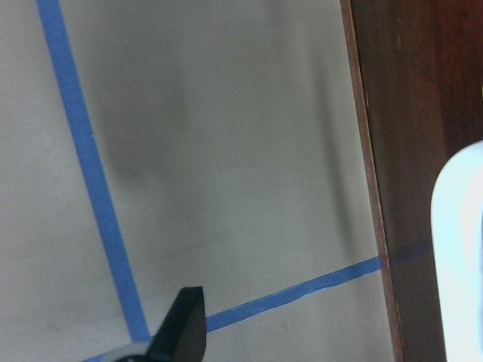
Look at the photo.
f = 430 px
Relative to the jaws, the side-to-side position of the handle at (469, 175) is 3.9 centimetres to the right.
